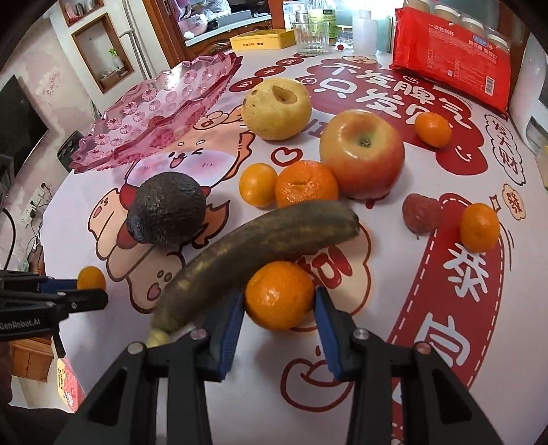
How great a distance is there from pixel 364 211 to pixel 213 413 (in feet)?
0.622

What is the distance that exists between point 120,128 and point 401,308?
44.0cm

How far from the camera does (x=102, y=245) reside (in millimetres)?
191

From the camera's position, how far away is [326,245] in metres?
0.127

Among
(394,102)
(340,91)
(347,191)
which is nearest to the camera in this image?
(347,191)

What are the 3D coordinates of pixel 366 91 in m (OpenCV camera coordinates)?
(0.137, -0.200, 0.262)

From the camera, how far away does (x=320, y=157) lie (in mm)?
154

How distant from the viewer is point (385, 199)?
16.4 centimetres

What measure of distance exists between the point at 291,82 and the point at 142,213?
7.07 inches

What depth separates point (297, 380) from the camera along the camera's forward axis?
10.8cm

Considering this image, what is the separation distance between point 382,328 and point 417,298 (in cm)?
3.4

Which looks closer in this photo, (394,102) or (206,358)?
(206,358)

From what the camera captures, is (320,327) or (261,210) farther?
(261,210)

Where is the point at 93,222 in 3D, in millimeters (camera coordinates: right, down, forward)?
(-241, -5, 215)

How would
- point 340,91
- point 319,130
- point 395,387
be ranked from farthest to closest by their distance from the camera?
point 340,91 → point 319,130 → point 395,387

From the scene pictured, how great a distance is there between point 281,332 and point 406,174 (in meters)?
0.175

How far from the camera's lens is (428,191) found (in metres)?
0.161

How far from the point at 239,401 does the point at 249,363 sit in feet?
0.099

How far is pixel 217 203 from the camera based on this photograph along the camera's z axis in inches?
7.40

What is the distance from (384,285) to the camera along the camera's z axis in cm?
13.0

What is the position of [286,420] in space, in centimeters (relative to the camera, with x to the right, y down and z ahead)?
(0.7, 12.5, 9.4)

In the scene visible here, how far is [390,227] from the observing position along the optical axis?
0.494ft

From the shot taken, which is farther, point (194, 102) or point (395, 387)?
point (194, 102)
